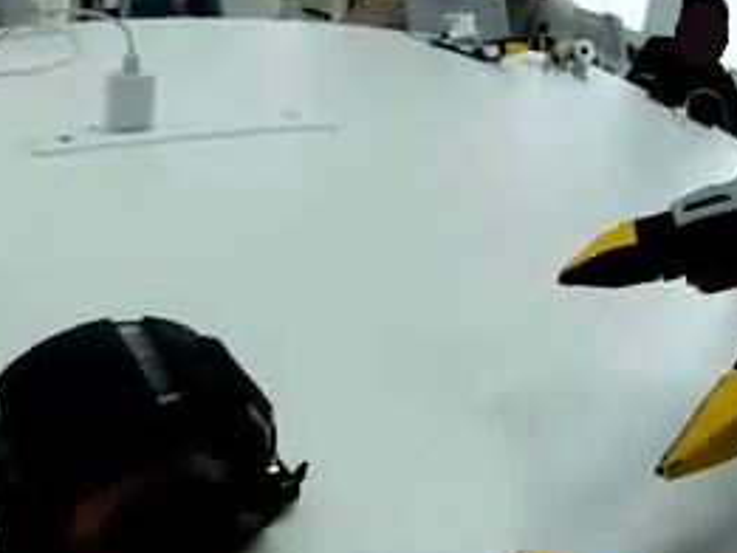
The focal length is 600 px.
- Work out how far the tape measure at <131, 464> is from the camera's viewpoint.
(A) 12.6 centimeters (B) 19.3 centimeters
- (A)
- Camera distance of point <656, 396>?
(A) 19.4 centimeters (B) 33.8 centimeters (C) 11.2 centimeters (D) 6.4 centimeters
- (B)
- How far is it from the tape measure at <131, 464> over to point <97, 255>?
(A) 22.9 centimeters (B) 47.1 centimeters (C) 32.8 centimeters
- (A)
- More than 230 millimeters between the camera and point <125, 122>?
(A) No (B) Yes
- (B)
